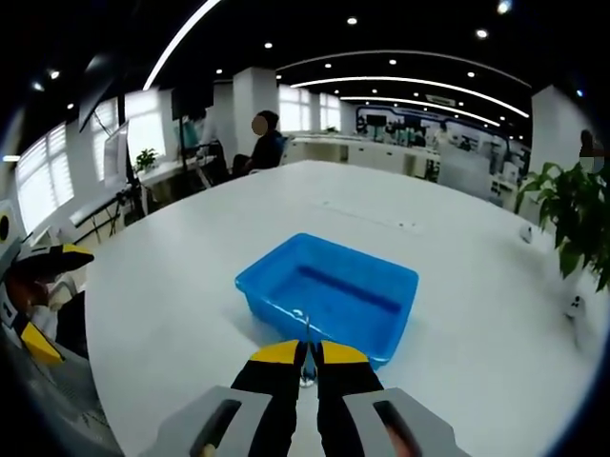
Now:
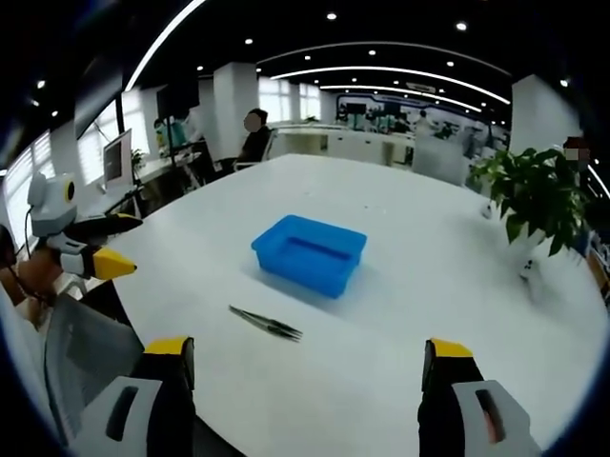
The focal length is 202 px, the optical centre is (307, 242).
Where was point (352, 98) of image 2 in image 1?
[372, 110]
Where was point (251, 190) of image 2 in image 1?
[257, 197]
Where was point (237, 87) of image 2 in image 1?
[257, 93]
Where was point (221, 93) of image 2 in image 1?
[240, 99]
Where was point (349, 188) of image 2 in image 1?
[377, 201]
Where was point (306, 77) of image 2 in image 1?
[326, 87]
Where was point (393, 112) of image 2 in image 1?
[413, 126]
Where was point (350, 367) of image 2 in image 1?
out of view
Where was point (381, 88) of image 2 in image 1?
[401, 100]
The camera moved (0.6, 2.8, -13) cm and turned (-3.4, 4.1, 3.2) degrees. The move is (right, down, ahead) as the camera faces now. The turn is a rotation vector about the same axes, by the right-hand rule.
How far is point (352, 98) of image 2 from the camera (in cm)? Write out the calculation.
Match in image 1: (372, 110)
Lens distortion: too large to triangulate
Depth by eye ~ 471.2 cm
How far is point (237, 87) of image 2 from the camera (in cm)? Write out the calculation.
Match in image 1: (257, 93)
Lens distortion: too large to triangulate
Depth by eye ~ 270.8 cm
